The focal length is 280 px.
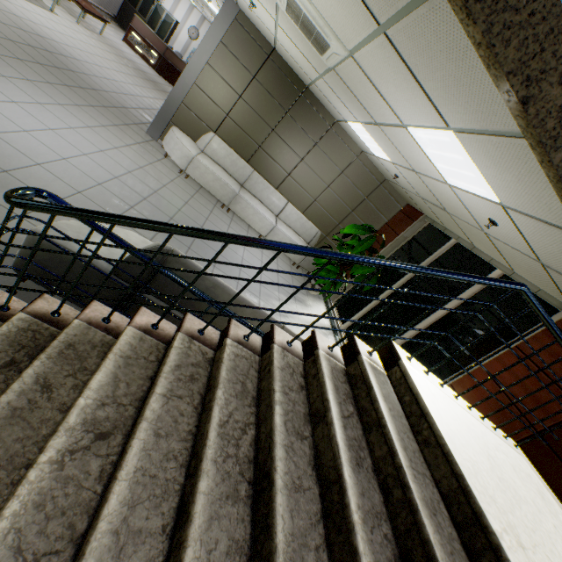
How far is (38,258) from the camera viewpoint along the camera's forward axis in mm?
2162

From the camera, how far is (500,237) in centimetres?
366

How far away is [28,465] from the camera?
4.18ft

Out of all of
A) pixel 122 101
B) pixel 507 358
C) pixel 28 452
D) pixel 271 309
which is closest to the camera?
pixel 28 452

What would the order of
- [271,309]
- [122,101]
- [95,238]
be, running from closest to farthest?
[271,309] < [95,238] < [122,101]

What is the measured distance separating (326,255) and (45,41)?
343 inches

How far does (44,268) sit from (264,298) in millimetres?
3508

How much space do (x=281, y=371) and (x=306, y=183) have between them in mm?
6515

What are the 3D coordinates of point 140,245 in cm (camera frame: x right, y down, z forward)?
(-136, -34, 272)

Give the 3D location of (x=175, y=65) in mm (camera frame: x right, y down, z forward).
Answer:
(-4936, -10057, 13109)

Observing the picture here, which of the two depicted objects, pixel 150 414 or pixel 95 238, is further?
pixel 95 238

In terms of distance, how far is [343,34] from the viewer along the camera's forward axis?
2.75 meters

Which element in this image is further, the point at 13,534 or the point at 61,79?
the point at 61,79

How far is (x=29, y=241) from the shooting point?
210 cm

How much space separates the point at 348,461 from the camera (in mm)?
1462

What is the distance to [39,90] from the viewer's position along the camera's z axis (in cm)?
463

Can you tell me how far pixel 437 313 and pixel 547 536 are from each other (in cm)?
378

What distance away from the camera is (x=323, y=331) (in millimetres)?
6203

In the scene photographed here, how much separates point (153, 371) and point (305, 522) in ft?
3.96

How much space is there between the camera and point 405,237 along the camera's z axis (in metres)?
7.24

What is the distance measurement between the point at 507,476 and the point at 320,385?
5.16ft

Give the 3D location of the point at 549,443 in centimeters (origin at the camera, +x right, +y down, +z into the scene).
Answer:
(291, 176, 305)

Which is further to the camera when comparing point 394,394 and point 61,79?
point 61,79
